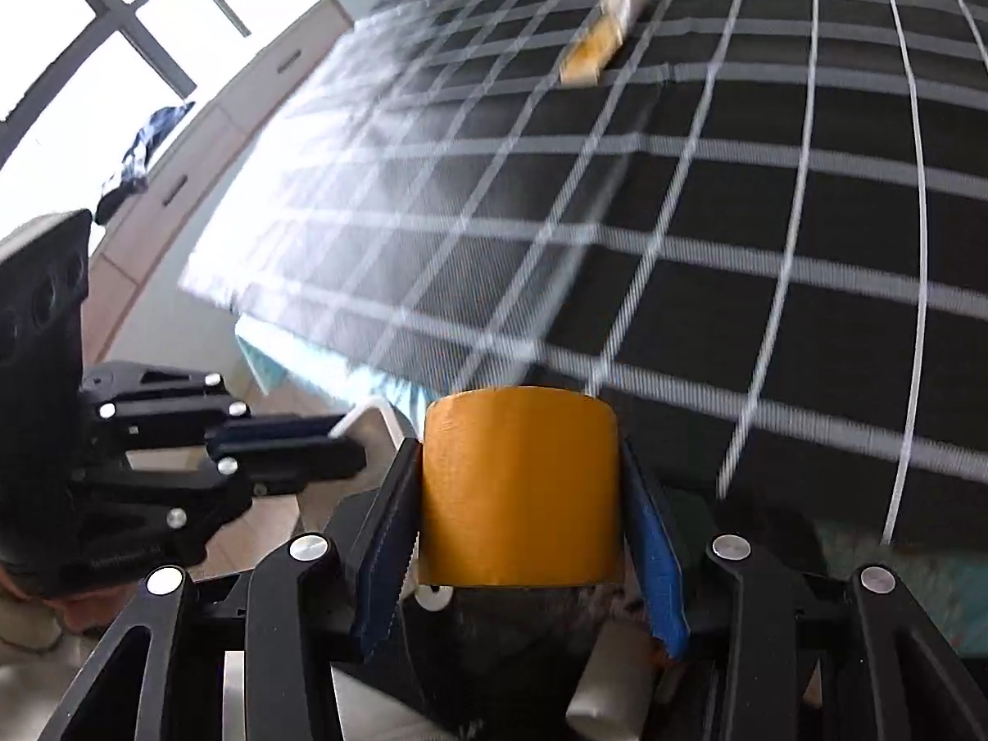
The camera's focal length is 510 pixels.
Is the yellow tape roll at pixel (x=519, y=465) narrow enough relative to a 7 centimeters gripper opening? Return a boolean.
True
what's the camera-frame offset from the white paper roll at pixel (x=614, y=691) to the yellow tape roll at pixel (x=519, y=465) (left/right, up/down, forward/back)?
6.0 centimeters to the left, then 21.7 centimeters up, then 17.9 centimeters back.
